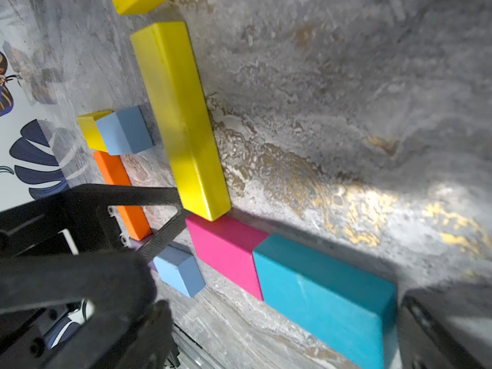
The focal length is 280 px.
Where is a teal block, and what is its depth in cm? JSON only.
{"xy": [339, 301], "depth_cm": 9.7}
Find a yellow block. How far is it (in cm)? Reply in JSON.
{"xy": [163, 48], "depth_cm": 11.9}
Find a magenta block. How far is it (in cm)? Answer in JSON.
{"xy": [226, 241], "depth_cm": 13.8}
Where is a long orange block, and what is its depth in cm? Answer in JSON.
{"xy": [111, 165], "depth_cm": 26.1}
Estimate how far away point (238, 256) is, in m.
0.13
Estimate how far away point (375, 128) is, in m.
0.08
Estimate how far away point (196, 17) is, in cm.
11.8
